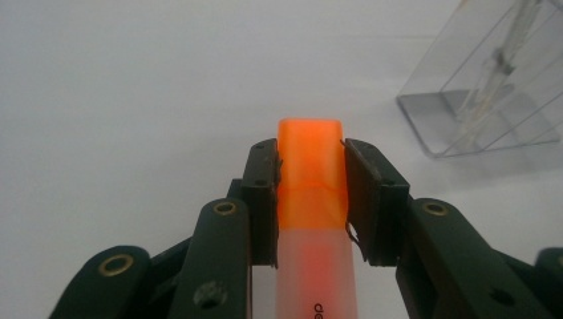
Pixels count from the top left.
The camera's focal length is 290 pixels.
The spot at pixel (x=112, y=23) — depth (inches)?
8.7
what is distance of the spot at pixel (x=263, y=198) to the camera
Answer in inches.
3.1
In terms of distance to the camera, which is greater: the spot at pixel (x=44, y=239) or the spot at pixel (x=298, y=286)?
spot at pixel (x=44, y=239)
